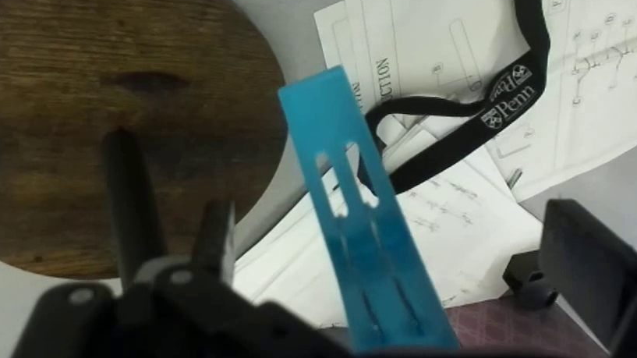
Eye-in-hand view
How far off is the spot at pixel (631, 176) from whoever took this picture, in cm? 47.8 cm
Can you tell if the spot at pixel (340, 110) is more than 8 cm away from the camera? yep
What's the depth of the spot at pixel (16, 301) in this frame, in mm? 308 mm
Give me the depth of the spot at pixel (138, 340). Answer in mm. 112 mm
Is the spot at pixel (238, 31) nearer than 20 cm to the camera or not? nope
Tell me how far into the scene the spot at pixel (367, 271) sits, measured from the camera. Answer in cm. 15.3 cm
